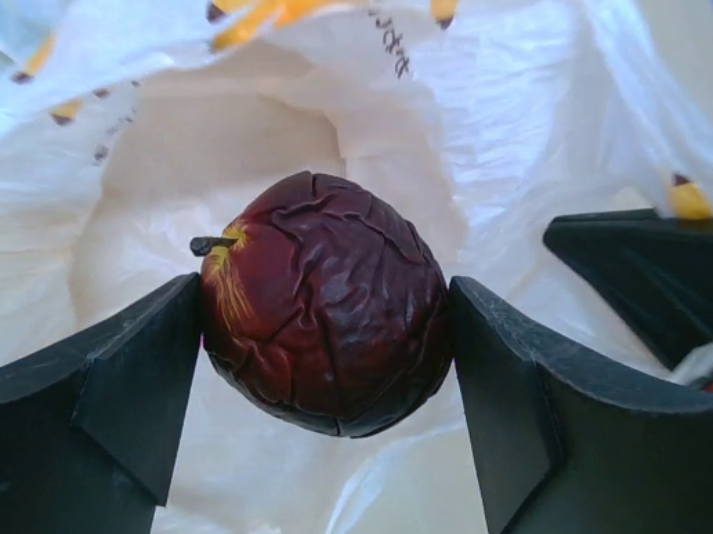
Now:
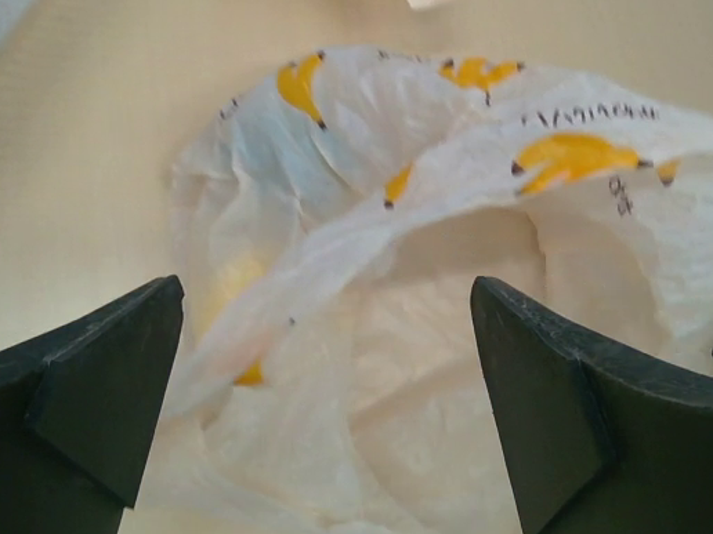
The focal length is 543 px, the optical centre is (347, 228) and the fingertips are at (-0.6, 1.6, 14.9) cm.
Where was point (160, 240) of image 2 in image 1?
out of view
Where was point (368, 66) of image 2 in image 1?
out of view
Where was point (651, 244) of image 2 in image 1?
[434, 109]
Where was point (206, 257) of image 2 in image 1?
out of view
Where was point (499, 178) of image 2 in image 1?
[187, 27]
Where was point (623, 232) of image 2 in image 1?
[405, 100]
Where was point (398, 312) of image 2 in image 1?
[161, 248]
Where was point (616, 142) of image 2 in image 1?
out of view
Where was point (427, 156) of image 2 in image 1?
[81, 2]
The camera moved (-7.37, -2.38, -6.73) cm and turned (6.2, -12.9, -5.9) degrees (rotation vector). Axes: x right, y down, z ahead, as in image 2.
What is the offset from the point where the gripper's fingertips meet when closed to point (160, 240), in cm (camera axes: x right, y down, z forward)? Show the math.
In image 1: out of view, so can't triangulate
Depth by eye ≈ 36.7 cm
Right of the camera = (x - centre x) × depth / focal length = (160 - 347) × 36.7 / 543 = -12.6 cm
Down from the camera = (y - centre y) × depth / focal length = (240 - 228) × 36.7 / 543 = 0.8 cm
Offset = (right, down, depth) - fingertips = (-12.6, 0.8, 36.7) - (-0.6, 1.6, 14.9) = (-12.0, -0.8, 21.8) cm
Is that point where the fingertips would close? no
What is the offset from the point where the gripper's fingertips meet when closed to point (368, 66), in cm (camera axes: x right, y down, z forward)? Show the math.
In image 1: out of view, so can't triangulate
Depth by eye ≈ 31.8 cm
Right of the camera = (x - centre x) × depth / focal length = (368 - 347) × 31.8 / 543 = 1.2 cm
Down from the camera = (y - centre y) × depth / focal length = (66 - 228) × 31.8 / 543 = -9.5 cm
Offset = (right, down, depth) - fingertips = (1.2, -9.5, 31.8) - (-0.6, 1.6, 14.9) = (1.8, -11.1, 16.9) cm
Is that point where the fingertips would close? no
